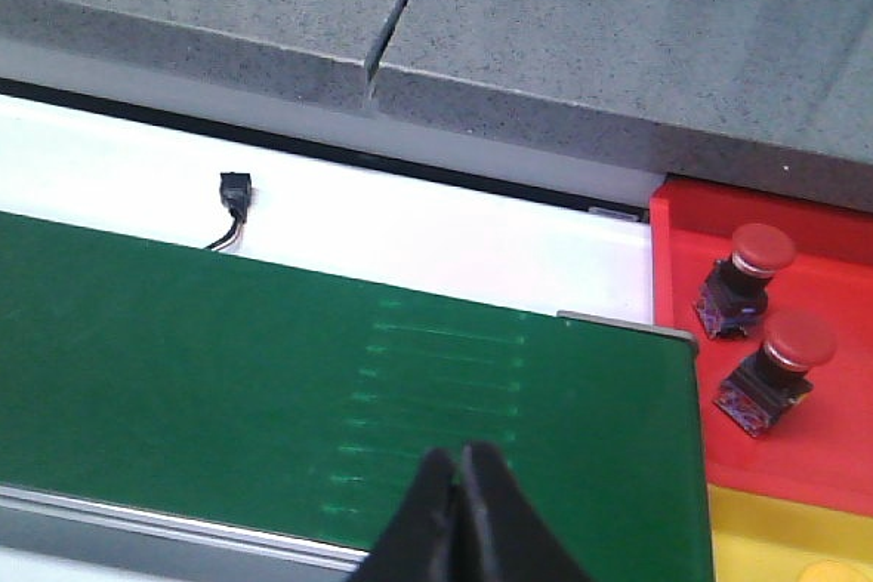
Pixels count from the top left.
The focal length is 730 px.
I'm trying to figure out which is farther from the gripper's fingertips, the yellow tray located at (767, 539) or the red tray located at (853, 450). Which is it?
red tray
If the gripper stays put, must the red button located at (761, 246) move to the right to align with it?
No
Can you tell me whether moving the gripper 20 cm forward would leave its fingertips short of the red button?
Yes
